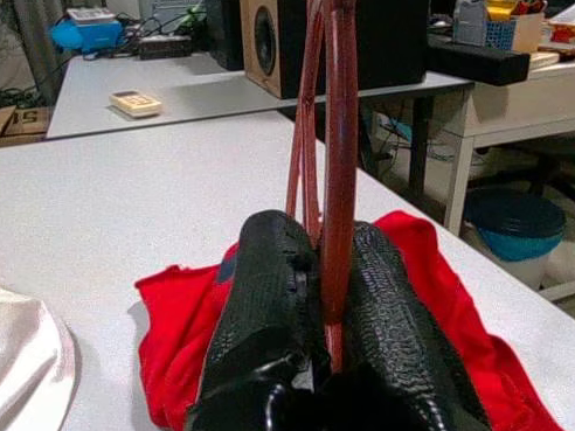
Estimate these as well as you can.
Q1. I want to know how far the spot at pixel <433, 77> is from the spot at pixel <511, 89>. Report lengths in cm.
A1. Around 15.1 centimeters.

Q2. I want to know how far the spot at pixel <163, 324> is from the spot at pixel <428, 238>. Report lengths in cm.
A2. Around 14.2 centimeters.

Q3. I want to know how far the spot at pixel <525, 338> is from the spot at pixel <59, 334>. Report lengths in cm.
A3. Around 27.4 centimeters.

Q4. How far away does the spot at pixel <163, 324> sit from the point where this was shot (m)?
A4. Its depth is about 0.249 meters.

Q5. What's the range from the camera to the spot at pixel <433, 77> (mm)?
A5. Looks like 872 millimeters.

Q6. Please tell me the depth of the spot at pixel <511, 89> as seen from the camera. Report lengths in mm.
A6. It's roughly 883 millimeters from the lens.

